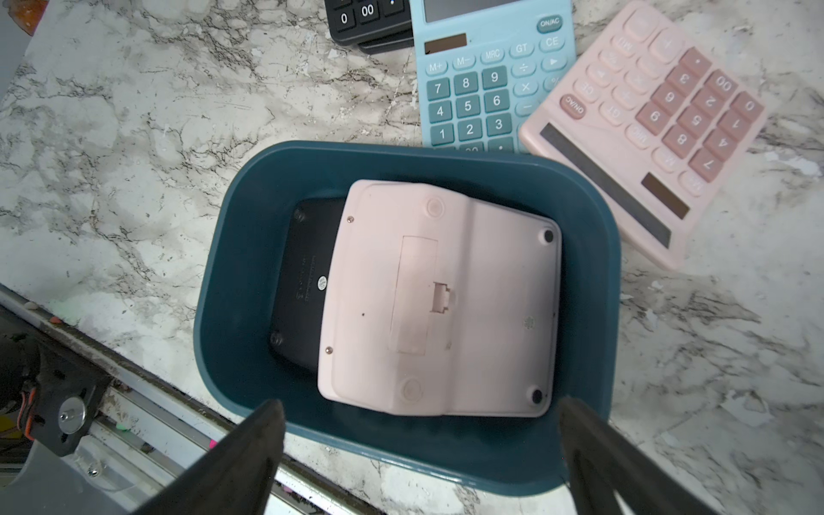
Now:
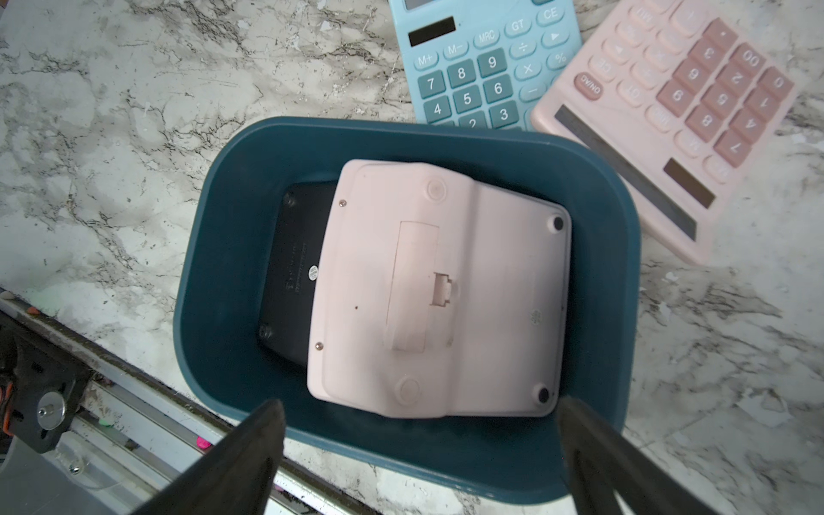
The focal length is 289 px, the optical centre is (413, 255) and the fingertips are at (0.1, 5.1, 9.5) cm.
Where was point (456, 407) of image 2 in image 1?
[455, 406]
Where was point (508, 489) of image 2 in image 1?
[505, 483]
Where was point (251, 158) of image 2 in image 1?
[266, 177]
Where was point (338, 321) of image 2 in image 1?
[347, 327]
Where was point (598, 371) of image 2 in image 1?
[585, 373]
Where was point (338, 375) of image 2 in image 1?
[346, 377]
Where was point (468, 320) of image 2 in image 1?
[465, 325]
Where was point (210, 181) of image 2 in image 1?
[229, 197]
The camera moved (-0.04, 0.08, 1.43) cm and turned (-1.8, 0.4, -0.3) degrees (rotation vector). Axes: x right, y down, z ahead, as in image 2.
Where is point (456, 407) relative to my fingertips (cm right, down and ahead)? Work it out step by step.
Same point in image 1: (455, 406)
Lens distortion: small
Without the rotation = (455, 406) rotated by (1.8, -0.4, 0.3) degrees = (452, 395)
Shift in y = 395 - 407 = -12 px
Pixels from centre = 395 - 255 = 140 px
Depth = (focal length * move down - pixels from centre * move ahead) / shift = (289 * 0.08 - 140 * 1.43) / (-12) = (23.12 - 200.2) / (-12) = -177.08 / (-12) = 14.8 cm
Right of the camera: about 2.2 cm
Down from the camera: about 7.2 cm
Offset = (right, down, depth) - fingertips = (2.2, 7.2, 14.8) - (0.1, 5.1, 9.5) = (2.1, 2.1, 5.3) cm
Would closing now pinch that exact spot? no
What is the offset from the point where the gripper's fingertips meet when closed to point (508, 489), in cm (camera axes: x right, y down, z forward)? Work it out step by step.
Same point in image 1: (505, 483)
Lens distortion: small
Without the rotation = (505, 483) rotated by (1.8, -0.4, 0.3) degrees = (499, 469)
Shift in y = 469 - 489 = -20 px
Pixels from centre = 469 - 255 = 214 px
Depth = (focal length * move down - pixels from centre * move ahead) / shift = (289 * 0.08 - 214 * 1.43) / (-20) = (23.12 - 306.02) / (-20) = -282.9 / (-20) = 14.1 cm
Right of the camera: about 4.6 cm
Down from the camera: about 10.6 cm
Offset = (right, down, depth) - fingertips = (4.6, 10.6, 14.1) - (0.1, 5.1, 9.5) = (4.5, 5.5, 4.6) cm
Would closing now pinch that exact spot? no
